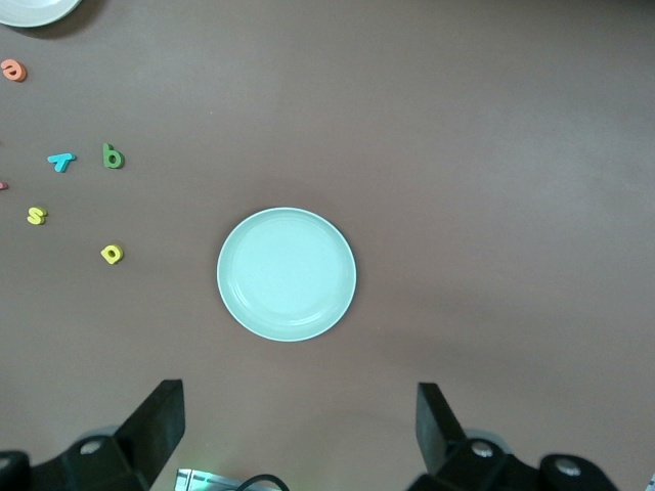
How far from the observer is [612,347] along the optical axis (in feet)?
1.987

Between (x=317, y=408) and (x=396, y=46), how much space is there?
0.549 m

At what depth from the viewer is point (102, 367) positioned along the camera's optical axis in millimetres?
625

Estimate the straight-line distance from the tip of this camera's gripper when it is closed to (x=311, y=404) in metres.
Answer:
0.508

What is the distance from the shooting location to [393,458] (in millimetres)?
651

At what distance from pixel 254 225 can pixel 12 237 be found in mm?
365

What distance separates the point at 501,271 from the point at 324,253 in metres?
0.263

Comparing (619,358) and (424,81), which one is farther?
(619,358)

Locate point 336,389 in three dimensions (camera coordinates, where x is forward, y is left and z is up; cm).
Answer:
(62.7, -1.0, -22.5)

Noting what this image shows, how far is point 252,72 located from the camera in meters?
0.531

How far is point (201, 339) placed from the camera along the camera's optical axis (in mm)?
613

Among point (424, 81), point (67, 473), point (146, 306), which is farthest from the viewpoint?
point (146, 306)

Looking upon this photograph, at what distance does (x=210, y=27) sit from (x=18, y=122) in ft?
0.987

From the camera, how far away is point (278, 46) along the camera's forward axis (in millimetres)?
524

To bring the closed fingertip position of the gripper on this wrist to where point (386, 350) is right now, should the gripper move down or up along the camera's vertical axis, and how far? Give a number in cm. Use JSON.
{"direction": "down", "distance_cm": 10.0}

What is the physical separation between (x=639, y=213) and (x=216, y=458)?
758 mm

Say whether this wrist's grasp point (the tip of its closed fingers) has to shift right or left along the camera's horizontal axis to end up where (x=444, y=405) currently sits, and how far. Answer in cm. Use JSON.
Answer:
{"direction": "right", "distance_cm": 4.8}

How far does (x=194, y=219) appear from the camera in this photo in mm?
574

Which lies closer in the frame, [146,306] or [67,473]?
[67,473]

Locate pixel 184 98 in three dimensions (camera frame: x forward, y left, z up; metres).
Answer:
(0.539, 0.199, 0.204)

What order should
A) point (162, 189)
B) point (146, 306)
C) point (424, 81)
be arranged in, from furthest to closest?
point (146, 306)
point (162, 189)
point (424, 81)

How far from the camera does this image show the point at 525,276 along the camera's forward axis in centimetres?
58.5

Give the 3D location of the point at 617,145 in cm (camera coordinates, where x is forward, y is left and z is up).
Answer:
(54.6, -40.0, 14.1)

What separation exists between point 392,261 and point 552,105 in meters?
0.304

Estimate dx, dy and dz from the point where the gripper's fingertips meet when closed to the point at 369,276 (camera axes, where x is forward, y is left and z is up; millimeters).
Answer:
(424, -70, 16)

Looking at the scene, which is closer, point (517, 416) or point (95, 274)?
point (95, 274)

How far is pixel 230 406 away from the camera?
636mm
